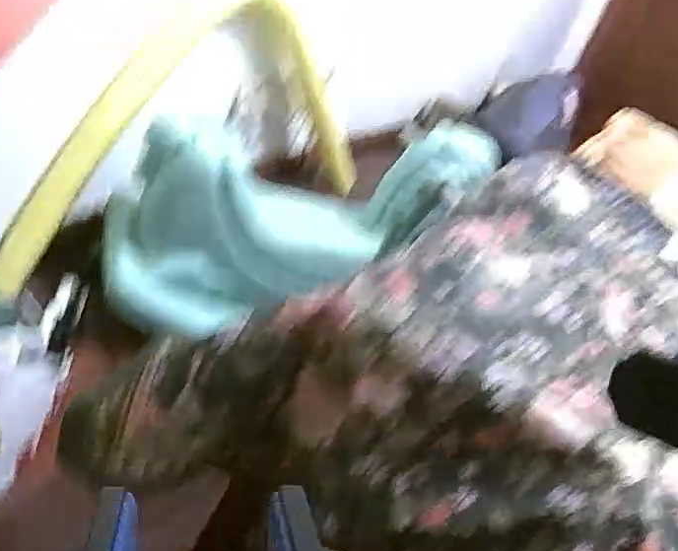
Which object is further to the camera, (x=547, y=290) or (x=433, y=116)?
(x=433, y=116)

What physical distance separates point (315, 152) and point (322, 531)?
1.08 m

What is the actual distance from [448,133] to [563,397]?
23.52 inches

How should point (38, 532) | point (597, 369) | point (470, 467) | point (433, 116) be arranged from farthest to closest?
point (433, 116) > point (38, 532) > point (597, 369) > point (470, 467)

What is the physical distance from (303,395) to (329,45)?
1.03m

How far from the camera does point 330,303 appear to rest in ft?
1.31

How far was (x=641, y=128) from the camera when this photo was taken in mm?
927

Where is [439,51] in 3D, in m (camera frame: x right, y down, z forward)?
(0.321, -0.668, 1.722)

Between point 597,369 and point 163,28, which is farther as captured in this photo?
point 163,28

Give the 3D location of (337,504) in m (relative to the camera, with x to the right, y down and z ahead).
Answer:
(0.003, 0.165, 0.421)

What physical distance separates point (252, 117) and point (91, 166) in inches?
17.07

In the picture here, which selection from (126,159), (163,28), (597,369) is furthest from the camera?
(126,159)

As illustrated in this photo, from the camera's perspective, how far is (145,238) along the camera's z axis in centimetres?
85.6

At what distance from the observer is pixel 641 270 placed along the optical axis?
27.80 inches

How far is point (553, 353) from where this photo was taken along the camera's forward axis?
1.535 feet

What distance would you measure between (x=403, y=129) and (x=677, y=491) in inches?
61.82

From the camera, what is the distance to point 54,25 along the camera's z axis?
69.3 cm

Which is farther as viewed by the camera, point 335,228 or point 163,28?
point 335,228

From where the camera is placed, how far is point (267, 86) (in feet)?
3.85

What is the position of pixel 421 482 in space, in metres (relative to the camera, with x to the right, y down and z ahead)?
(0.061, 0.141, 0.403)

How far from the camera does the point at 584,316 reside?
524 mm

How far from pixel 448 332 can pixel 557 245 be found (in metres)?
0.26

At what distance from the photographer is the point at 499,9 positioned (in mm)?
1867
